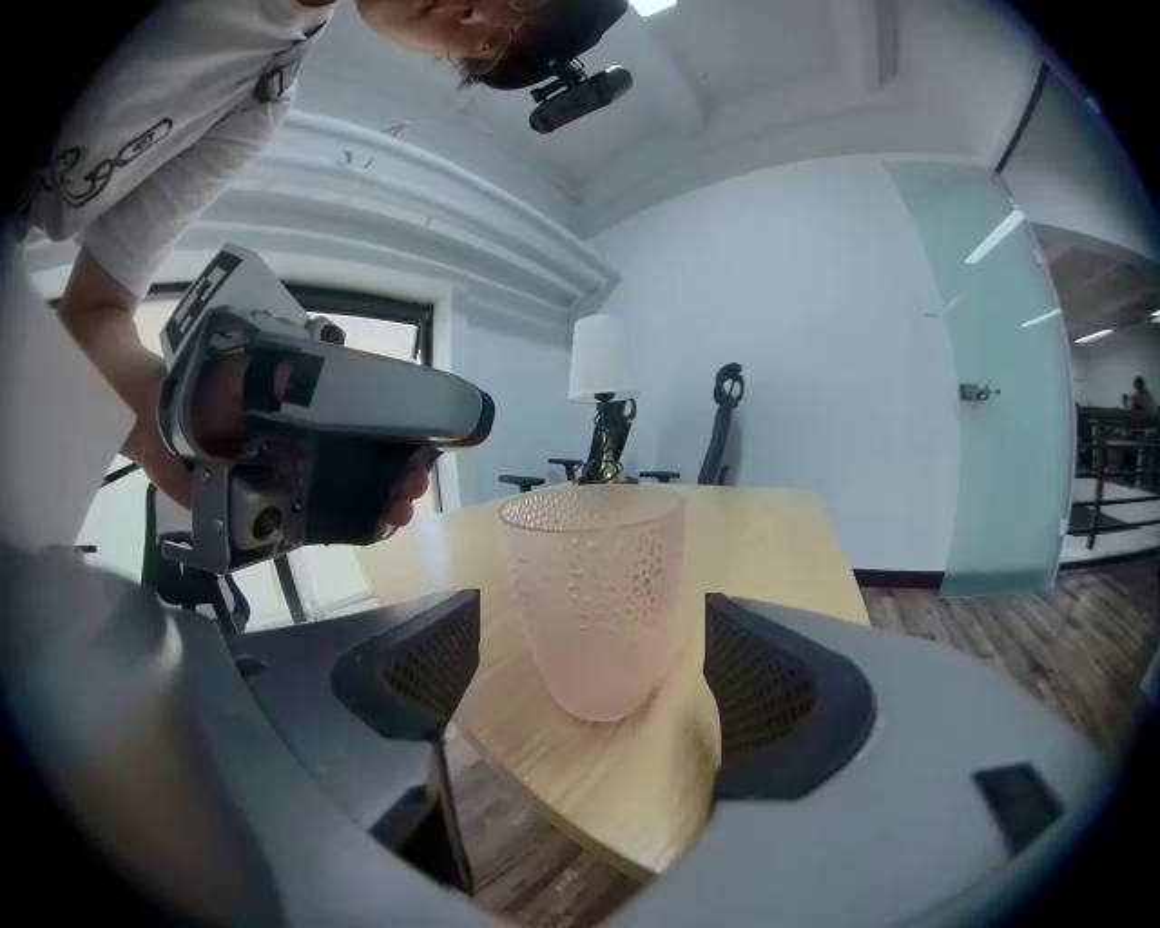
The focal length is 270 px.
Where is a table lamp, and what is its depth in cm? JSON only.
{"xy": [602, 377], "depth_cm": 51.5}
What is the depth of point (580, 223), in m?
1.826
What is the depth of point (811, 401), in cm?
110.6
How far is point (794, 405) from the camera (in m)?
1.159
